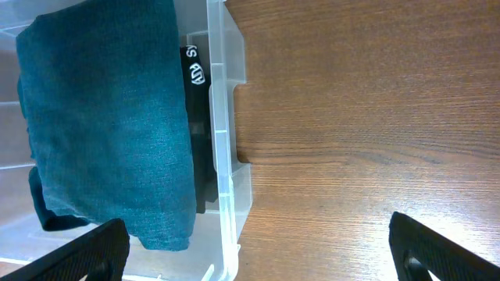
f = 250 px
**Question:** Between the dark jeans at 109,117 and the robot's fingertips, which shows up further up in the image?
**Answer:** the dark jeans at 109,117

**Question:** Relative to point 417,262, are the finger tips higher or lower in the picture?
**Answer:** higher

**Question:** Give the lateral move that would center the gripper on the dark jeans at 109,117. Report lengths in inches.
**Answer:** 4.9 left

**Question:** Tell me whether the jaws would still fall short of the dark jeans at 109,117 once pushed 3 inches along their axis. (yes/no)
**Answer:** yes

